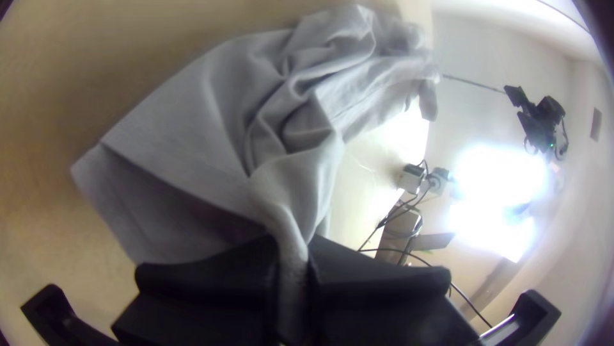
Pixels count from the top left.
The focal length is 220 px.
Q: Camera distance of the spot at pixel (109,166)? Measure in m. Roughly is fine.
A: 0.10 m
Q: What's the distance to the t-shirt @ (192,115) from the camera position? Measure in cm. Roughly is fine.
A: 12 cm
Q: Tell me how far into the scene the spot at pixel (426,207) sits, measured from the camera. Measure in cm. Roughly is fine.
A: 170 cm
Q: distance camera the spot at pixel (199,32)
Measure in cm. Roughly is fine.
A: 12 cm
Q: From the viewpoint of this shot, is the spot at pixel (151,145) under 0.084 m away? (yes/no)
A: No
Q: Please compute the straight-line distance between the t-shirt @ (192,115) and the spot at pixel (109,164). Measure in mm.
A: 64 mm
